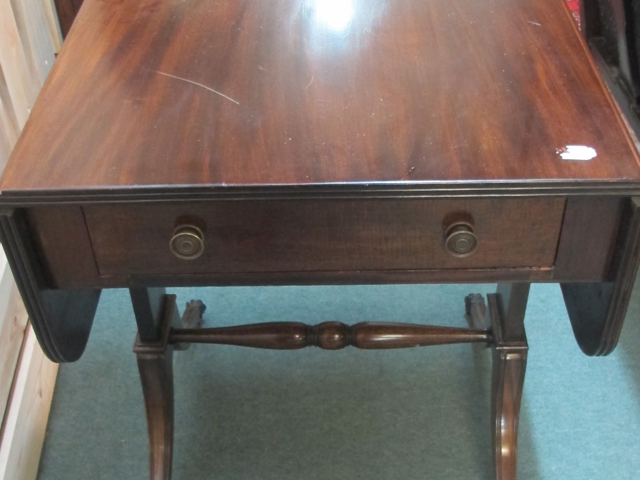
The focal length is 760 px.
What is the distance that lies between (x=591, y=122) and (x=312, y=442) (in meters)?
0.85

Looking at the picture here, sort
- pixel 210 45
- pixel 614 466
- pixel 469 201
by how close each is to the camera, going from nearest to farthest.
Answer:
1. pixel 469 201
2. pixel 210 45
3. pixel 614 466

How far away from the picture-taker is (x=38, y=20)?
1.72 meters

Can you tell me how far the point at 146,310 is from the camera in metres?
1.28

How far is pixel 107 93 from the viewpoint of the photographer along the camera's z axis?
3.14 feet

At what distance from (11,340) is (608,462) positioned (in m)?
1.14

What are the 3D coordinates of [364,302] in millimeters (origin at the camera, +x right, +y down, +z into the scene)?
(103, 144, 1748)

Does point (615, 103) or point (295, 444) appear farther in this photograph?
point (295, 444)

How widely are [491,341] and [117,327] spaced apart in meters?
0.85

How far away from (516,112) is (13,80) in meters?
1.00

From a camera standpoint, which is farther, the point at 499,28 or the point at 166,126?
the point at 499,28

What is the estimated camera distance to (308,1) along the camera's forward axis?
1.14 metres

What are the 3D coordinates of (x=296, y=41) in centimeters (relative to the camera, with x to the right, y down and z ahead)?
(-3, -27, 105)

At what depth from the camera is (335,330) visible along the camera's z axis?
136 centimetres

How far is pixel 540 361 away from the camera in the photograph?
1608mm

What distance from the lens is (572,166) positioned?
0.83 metres

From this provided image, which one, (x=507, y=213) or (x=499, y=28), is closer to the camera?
(x=507, y=213)

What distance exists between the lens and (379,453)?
144 centimetres

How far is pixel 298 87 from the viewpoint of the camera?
96cm

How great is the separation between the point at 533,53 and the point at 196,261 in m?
0.52

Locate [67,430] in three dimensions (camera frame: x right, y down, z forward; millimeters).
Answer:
(-504, 379, 1502)

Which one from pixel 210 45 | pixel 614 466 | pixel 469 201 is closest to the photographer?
pixel 469 201

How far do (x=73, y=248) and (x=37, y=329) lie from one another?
146mm
